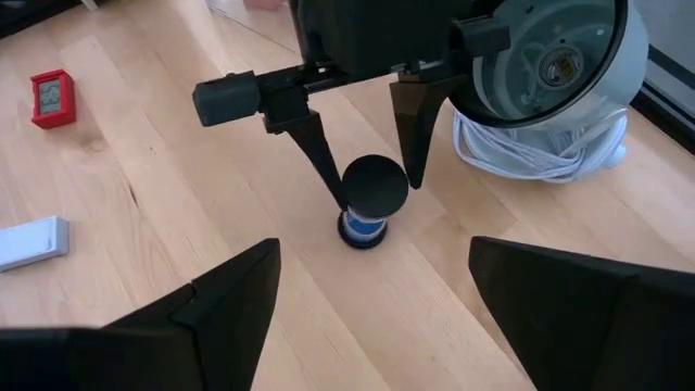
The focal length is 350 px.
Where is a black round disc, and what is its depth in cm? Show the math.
Location: (375, 179)
Edge pixels: (344, 186), (407, 186)
Apparent span = 407 - 344 = 63 px
Real span ~ 4.2 cm
Depth = focal length * real span / apparent span = 350 * 4.2 / 63 = 23.3 cm
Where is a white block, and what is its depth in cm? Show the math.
Location: (35, 240)
Edge pixels: (28, 222), (37, 260)
Apparent span = sqrt((37 - 28)**2 + (260 - 222)**2) = 39 px
Real span ~ 3.7 cm
Depth = focal length * real span / apparent span = 350 * 3.7 / 39 = 33.2 cm
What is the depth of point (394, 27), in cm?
14.2
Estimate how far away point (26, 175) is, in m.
0.358
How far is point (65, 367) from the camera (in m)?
0.036
